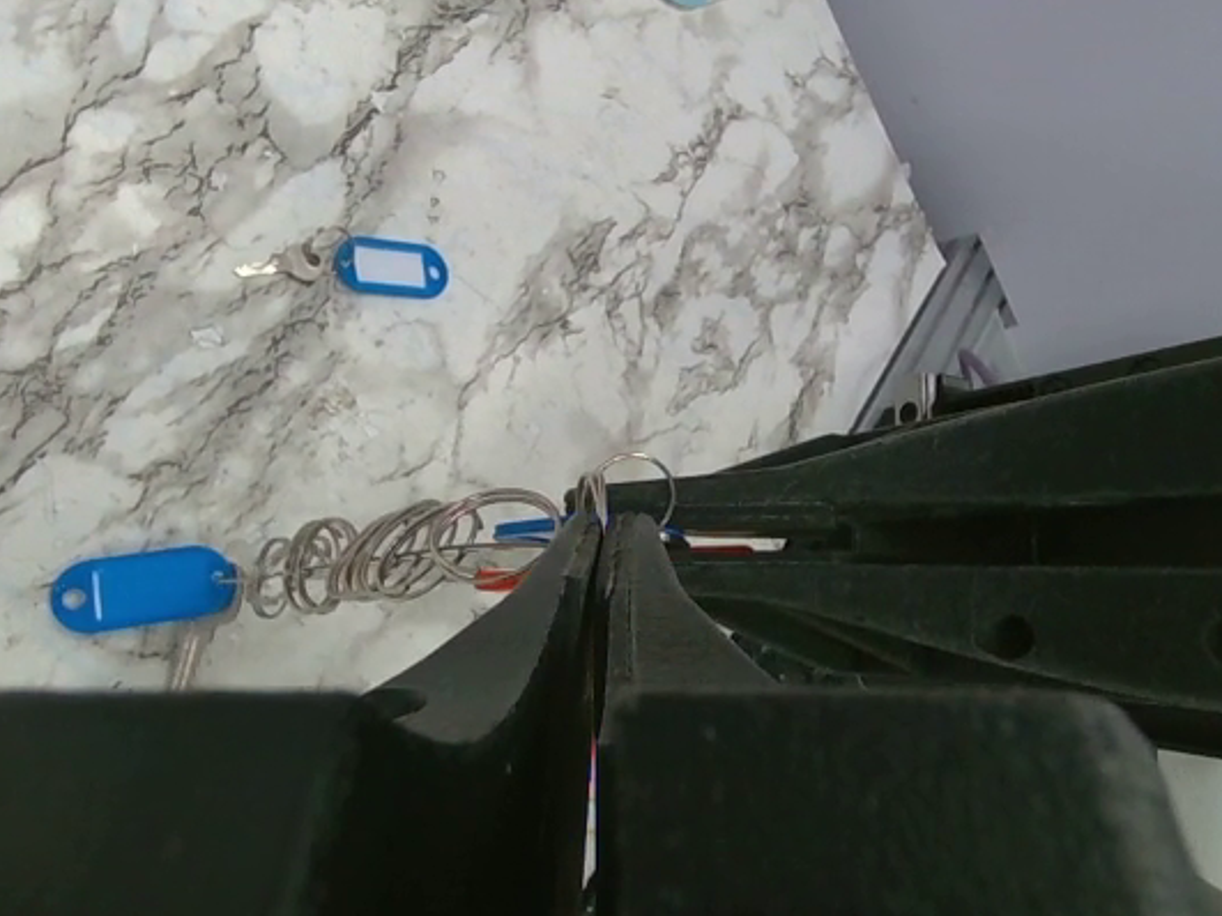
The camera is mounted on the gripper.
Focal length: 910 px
Input: which way must the blue-headed key near 136,592 travel sideways to end up centred in the photo?
Output: right
Input: The gripper's maximum opening is 5.7 cm. Is the blue-headed key near 136,592 too wide to go between the fingers?
Output: no
